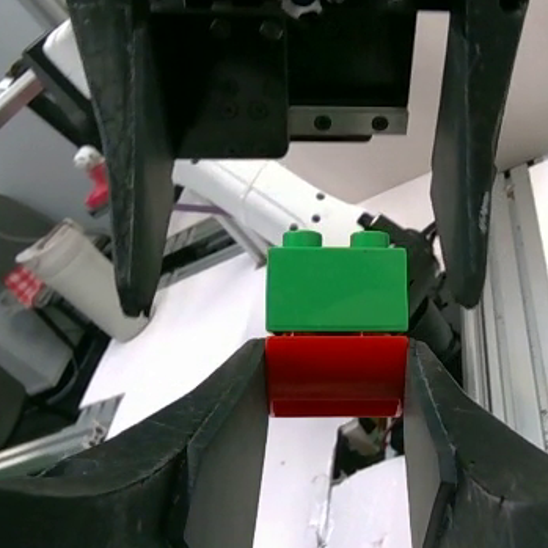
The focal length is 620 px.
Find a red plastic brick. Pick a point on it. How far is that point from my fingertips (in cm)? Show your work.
Where the fingertips would meet: at (336, 354), depth ≈ 14.9 cm
Red plastic brick: at (321, 374), depth ≈ 13.6 cm
Forward = object depth - fingertip depth = 13.6 - 14.9 = -1.3 cm
Right of the fingertips ≈ -0.3 cm
Down from the fingertips ≈ 0.3 cm
Straight-line distance = √(forward² + right² + down²) = √((-1.3)² + (-0.3)² + 0.3²) = 1.4 cm
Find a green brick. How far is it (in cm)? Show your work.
Location: (338, 288)
Opposite edges: (267, 281), (405, 281)
Span in pixels = 405 - 267 = 138 px
True span ≈ 3.1 cm
Distance from the camera = focal length × true span / span in pixels = 620 × 3.1 / 138 = 13.9 cm
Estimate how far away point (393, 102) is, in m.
0.209
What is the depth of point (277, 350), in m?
0.135
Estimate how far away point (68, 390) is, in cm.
266.0
